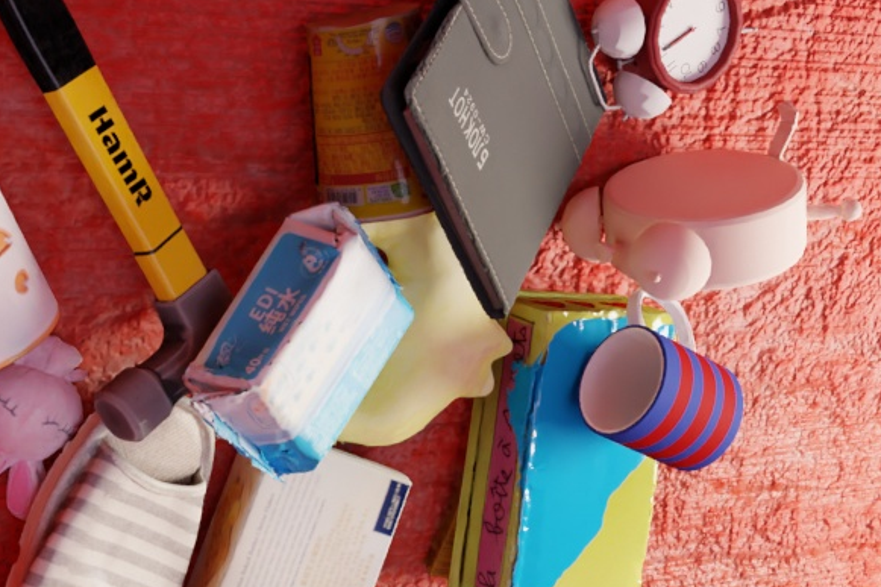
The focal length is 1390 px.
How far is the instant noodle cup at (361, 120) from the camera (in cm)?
81.1
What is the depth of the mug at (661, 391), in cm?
90.1
